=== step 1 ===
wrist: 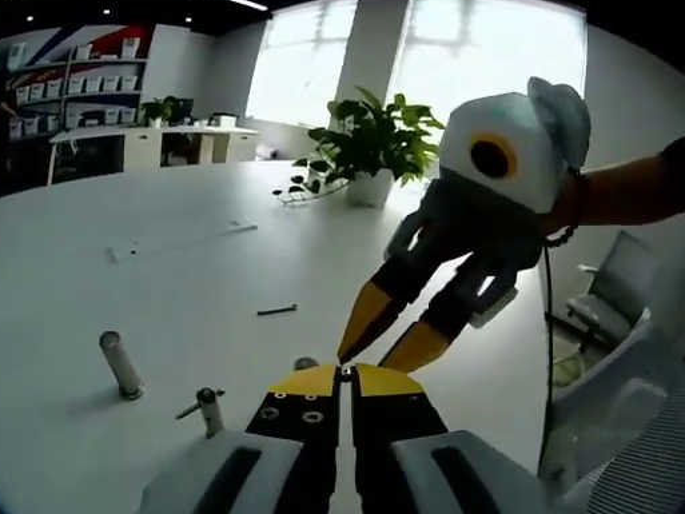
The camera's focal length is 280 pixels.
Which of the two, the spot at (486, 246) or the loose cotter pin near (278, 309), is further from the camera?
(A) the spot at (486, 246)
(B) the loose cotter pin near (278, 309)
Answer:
B
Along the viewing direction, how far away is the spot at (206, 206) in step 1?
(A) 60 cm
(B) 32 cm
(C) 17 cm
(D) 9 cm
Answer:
A
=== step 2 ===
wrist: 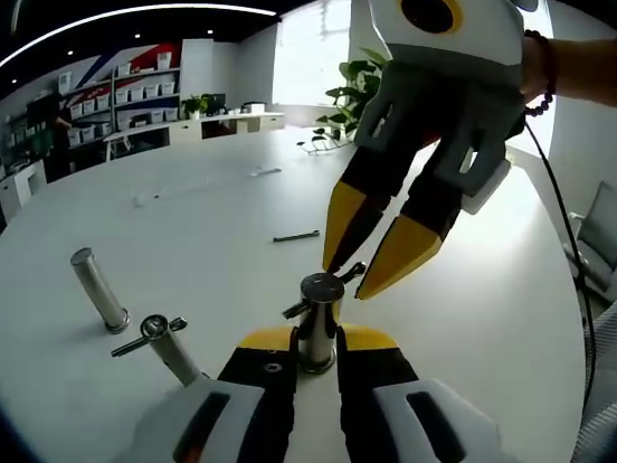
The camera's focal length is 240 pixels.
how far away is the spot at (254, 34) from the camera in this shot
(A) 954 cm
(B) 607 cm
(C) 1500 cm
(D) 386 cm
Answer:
D
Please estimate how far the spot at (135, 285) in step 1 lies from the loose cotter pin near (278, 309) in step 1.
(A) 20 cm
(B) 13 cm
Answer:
A
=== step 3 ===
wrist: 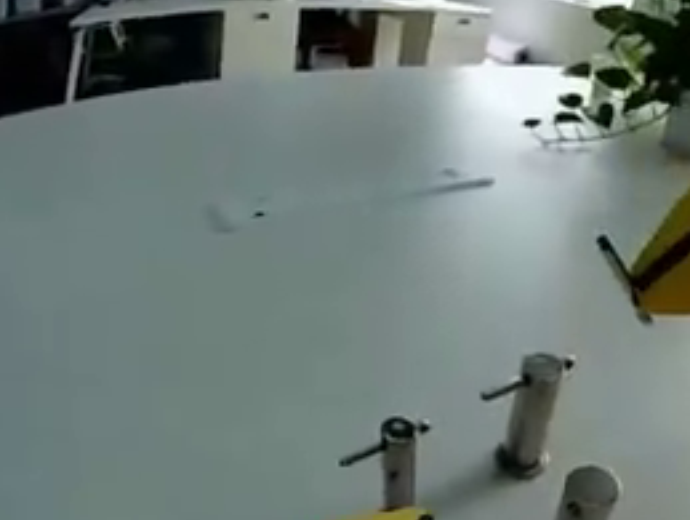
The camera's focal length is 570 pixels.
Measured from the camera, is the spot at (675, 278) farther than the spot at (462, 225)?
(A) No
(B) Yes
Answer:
A
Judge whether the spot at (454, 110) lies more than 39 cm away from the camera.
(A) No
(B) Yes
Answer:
B
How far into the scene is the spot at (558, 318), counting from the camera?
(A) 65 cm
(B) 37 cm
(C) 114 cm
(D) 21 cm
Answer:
B
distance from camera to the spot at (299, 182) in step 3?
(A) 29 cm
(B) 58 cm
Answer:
B
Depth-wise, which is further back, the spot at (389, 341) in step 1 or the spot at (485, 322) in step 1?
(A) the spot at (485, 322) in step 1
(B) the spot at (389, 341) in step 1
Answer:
B
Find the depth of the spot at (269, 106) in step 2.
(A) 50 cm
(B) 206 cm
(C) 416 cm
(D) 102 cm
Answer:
C
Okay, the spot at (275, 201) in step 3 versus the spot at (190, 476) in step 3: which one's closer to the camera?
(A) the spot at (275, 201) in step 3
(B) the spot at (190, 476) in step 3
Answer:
B
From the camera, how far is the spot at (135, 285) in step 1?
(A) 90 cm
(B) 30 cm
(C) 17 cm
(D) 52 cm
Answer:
B
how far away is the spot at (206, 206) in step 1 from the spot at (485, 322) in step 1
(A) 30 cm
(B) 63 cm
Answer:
B
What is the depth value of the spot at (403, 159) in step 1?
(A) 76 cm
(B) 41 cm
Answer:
A
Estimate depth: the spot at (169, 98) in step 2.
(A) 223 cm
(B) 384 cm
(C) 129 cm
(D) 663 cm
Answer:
B
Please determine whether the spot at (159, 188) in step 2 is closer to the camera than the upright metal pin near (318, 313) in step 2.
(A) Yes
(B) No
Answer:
B
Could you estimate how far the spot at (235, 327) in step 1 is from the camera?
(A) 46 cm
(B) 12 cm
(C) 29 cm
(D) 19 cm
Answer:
C
